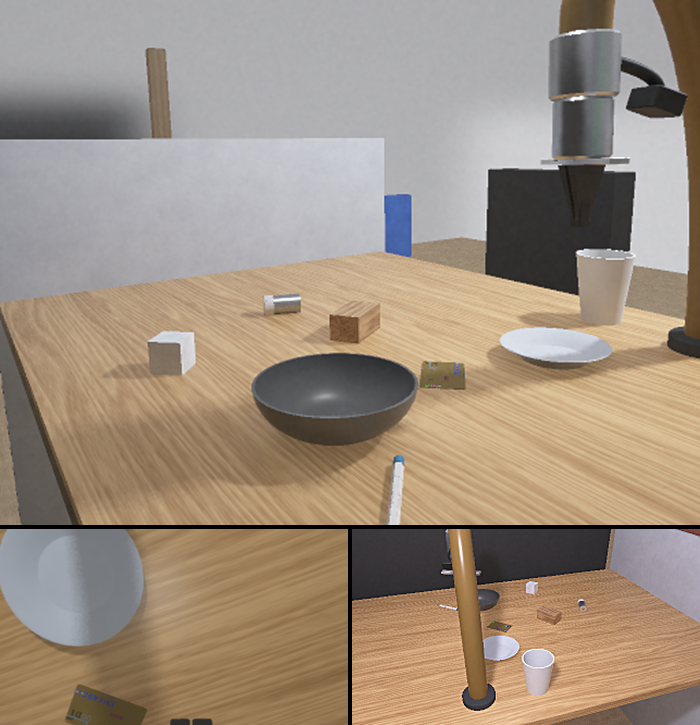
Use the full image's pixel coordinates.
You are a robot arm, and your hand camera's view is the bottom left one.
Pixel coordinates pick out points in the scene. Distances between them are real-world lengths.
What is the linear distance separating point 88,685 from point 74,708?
3.5 cm

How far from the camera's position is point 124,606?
30.0 cm

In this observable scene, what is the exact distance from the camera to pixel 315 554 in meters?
0.296

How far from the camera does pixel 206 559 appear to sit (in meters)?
0.299

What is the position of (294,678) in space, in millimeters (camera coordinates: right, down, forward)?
(138, 58, 334)

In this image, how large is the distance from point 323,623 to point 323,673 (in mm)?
59

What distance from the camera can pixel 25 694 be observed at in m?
0.346

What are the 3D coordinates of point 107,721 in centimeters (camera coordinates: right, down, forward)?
(-7.9, 11.3, 35.3)

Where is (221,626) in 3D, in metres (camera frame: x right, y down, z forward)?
(0.051, 0.000, 0.319)

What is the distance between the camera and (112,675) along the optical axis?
1.106 ft

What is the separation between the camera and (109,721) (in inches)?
13.89

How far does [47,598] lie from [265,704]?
0.270 metres

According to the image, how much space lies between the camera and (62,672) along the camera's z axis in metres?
0.337

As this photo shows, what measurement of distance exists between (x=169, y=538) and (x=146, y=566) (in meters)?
0.037

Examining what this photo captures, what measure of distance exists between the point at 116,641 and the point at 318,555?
230 millimetres

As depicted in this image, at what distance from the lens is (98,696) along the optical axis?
0.344m

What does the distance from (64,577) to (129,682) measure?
5.29 inches

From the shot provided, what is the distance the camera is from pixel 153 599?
0.312 meters
